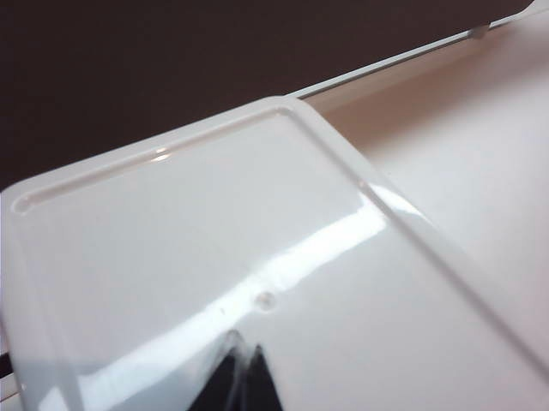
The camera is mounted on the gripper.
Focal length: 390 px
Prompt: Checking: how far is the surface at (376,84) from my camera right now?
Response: 44.3 cm

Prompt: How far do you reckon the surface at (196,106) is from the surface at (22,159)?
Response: 13.6 cm

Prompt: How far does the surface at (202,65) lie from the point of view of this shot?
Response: 30.3 cm

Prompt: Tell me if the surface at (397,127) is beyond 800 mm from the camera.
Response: nope

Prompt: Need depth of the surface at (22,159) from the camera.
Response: 27.8 cm

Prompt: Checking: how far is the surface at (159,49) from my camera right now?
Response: 27.0 cm

